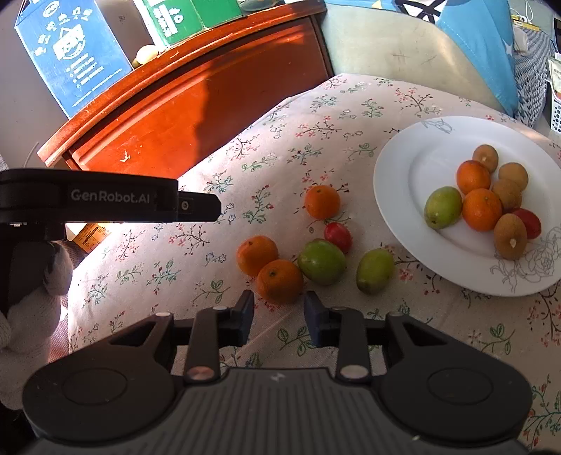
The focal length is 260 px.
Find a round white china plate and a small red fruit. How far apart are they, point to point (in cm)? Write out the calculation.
Round white china plate: pixel (396, 195), depth ≈ 19.3 cm
Small red fruit: pixel (337, 236), depth ≈ 18.6 cm
Gap across the image ≈ 6.2 cm
Depth gap = 19.3 - 18.6 = 0.7 cm
Straight-line distance = sqrt(gap across the image^2 + depth gap^2) = sqrt(6.2^2 + 0.7^2) = 6.2 cm
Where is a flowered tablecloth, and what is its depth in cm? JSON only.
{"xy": [351, 104], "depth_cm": 32.6}
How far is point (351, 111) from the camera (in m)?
0.314
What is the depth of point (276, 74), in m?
0.366
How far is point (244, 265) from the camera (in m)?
0.194
